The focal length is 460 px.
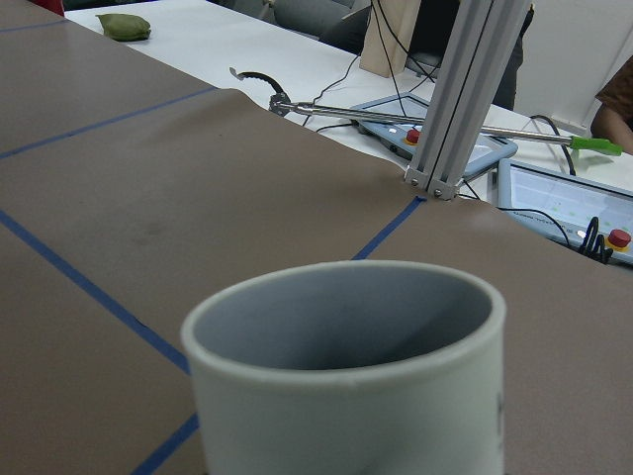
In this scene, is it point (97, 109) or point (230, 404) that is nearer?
point (230, 404)

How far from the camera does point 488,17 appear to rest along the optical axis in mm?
456

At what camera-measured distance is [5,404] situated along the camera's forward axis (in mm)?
305

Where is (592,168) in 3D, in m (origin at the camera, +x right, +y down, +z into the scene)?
(0.587, -0.143, 0.968)

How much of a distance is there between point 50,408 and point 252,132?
1.460ft

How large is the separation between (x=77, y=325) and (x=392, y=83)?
103.3 cm

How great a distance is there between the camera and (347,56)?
131.0 centimetres

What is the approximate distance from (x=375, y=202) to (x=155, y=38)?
0.951 metres

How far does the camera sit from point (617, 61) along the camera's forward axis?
1973 millimetres

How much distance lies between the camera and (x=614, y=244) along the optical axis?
26.98 inches

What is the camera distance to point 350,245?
489mm

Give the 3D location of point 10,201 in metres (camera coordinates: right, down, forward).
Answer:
(-0.313, -0.035, 0.464)

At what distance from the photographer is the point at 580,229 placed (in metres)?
0.717

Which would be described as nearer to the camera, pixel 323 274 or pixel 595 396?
pixel 323 274

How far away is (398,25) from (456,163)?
2.465 ft

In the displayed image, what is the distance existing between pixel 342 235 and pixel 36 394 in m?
0.310

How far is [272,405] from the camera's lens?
0.381 feet

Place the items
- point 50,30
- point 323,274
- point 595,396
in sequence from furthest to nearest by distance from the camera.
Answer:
point 50,30, point 595,396, point 323,274

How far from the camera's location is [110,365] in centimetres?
33.9

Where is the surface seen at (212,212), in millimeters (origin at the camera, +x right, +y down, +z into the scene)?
(-114, -26, 498)

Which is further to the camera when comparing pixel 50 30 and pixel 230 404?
pixel 50 30

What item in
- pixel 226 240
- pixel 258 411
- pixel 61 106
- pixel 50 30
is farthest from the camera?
pixel 50 30

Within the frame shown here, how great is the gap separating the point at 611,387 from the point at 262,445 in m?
0.388
